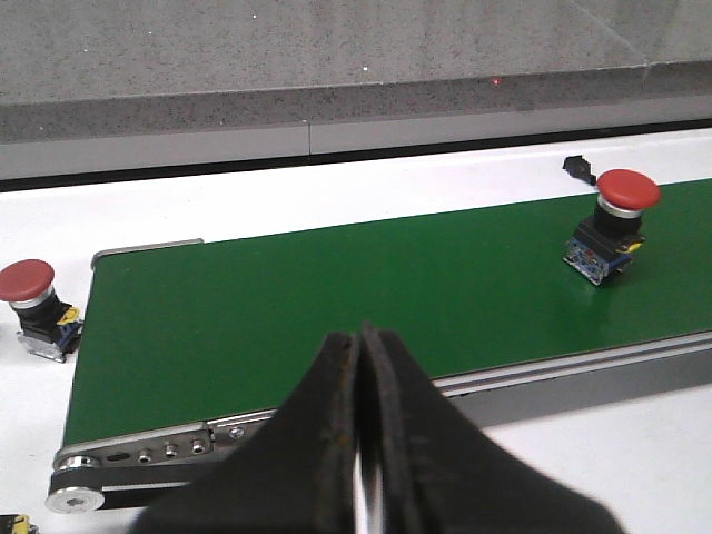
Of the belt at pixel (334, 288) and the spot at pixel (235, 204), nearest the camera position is the belt at pixel (334, 288).
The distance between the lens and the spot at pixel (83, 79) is fifty-three centimetres.
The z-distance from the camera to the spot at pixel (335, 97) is fifty-five centimetres.
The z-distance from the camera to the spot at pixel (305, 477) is six centimetres.
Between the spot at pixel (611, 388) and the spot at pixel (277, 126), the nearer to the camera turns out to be the spot at pixel (611, 388).
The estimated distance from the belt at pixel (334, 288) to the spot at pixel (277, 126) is twenty-five centimetres.
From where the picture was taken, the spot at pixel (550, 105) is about sixty-one centimetres away.
